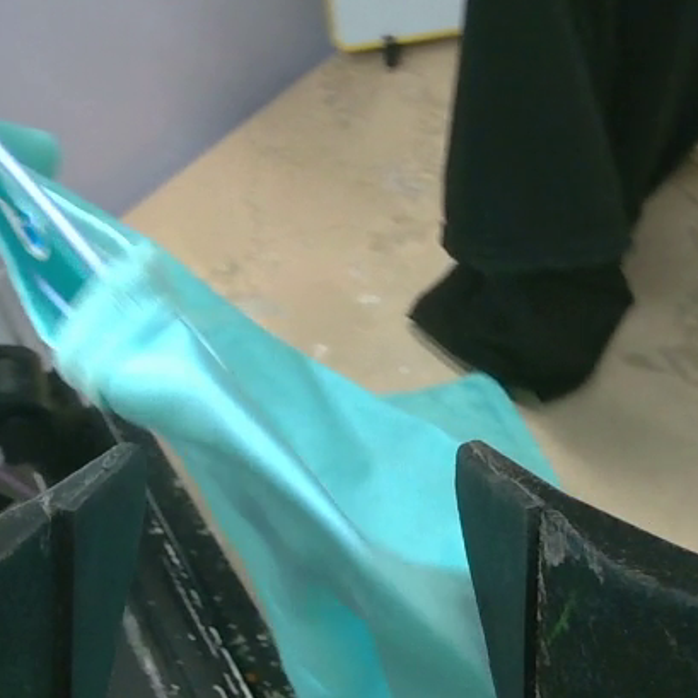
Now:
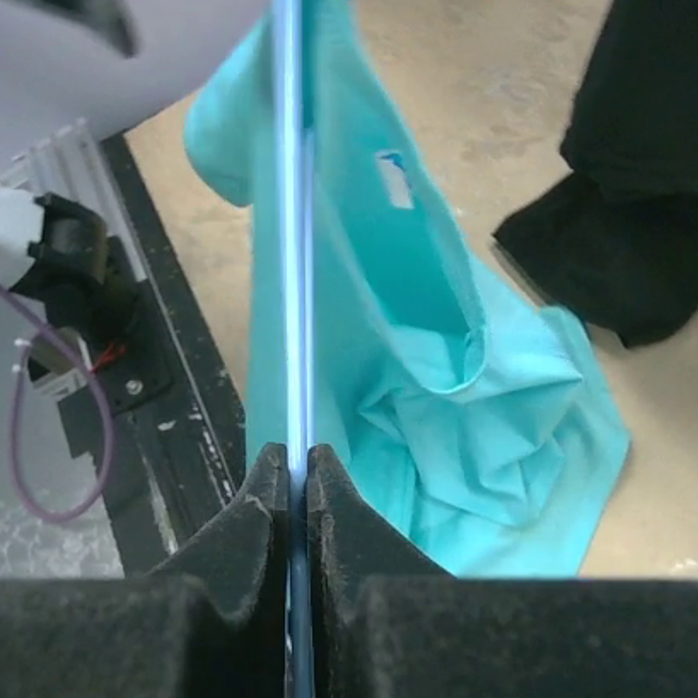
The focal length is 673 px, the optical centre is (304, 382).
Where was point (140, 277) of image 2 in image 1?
[86, 404]
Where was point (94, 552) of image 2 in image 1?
hidden
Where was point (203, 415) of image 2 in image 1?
[163, 528]
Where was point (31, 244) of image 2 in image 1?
out of view
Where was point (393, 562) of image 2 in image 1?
on the gripper
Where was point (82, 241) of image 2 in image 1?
[20, 376]
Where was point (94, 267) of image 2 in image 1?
[38, 396]
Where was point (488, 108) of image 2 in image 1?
[387, 201]
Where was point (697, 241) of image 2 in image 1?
[588, 296]
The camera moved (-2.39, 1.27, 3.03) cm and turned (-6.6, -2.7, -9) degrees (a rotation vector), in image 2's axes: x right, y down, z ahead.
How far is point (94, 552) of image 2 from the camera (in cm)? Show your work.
In image 1: hidden, so can't triangulate
Estimated depth ≈ 57.3 cm
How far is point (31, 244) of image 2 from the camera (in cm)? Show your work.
In image 1: out of view, so can't triangulate
Estimated depth ≈ 51.7 cm
